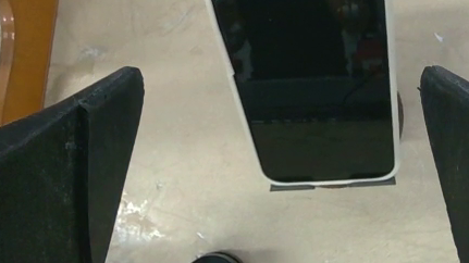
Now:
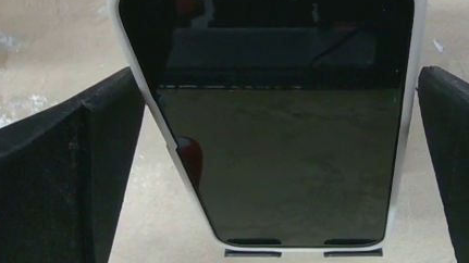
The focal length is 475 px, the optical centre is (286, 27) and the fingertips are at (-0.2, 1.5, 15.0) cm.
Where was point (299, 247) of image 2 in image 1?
[329, 180]
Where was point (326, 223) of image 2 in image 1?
[351, 164]
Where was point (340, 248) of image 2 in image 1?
[361, 179]
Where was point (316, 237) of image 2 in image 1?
[342, 172]
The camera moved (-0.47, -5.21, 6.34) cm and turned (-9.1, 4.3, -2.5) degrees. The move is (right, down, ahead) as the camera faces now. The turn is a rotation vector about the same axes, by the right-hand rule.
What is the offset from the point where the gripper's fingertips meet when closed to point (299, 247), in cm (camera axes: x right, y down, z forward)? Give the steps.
Match in image 1: (329, 180)
Lens distortion: small
Corrected for the turn = (329, 180) rotated by (9.1, -4.3, 2.5) degrees = (287, 101)
Disparity in y = 101 − 247 = -146 px
Pixels from centre = 101 − 27 = 74 px
Depth = (focal length × move down − pixels from centre × move ahead) ÷ disparity = (475 × (-5.21) − 74 × 6.34) ÷ (-146) = (-2474.75 − 469.16) ÷ (-146) = -2943.91 ÷ (-146) = 20.2 cm
Right of the camera = (x − centre x) × depth ÷ focal length = (299 − 286) × 20.2 ÷ 475 = 0.6 cm
Down from the camera = (y − centre y) × depth ÷ focal length = (247 − 27) × 20.2 ÷ 475 = 9.4 cm
Offset = (right, down, depth) − fingertips = (0.6, 9.4, 20.2) − (-0.2, 1.5, 15.0) = (0.8, 7.9, 5.2) cm
Between the fingers? no
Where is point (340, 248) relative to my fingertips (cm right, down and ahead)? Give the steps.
Match in image 1: (361, 179)
Lens distortion: small
Corrected for the turn = (361, 179) rotated by (9.1, -4.3, 2.5) degrees = (318, 100)
Disparity in y = 100 − 248 = -148 px
Pixels from centre = 100 − 27 = 73 px
Depth = (focal length × move down − pixels from centre × move ahead) ÷ disparity = (475 × (-5.21) − 73 × 6.34) ÷ (-148) = (-2474.75 − 462.82) ÷ (-148) = -2937.57 ÷ (-148) = 19.8 cm
Right of the camera = (x − centre x) × depth ÷ focal length = (340 − 286) × 19.8 ÷ 475 = 2.3 cm
Down from the camera = (y − centre y) × depth ÷ focal length = (248 − 27) × 19.8 ÷ 475 = 9.2 cm
Offset = (right, down, depth) − fingertips = (2.3, 9.2, 19.8) − (-0.2, 1.5, 15.0) = (2.5, 7.7, 4.8) cm
Between the fingers? no
